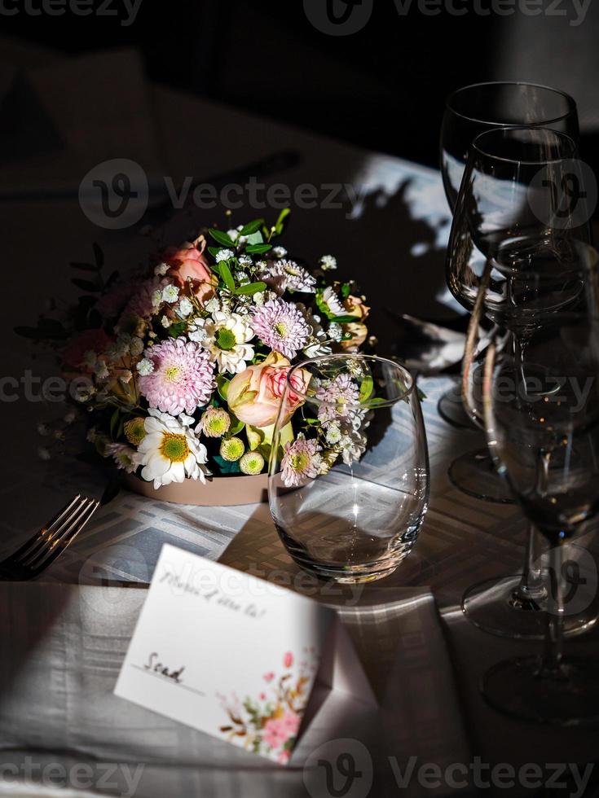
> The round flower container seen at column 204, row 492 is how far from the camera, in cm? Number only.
72.6
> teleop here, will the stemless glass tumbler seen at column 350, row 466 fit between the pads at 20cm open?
Yes
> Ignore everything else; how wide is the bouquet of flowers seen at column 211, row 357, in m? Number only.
0.150
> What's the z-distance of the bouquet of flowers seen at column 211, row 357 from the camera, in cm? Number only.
70.9
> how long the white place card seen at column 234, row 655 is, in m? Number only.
0.101
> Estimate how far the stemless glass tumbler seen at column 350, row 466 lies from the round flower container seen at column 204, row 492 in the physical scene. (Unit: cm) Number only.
11.0
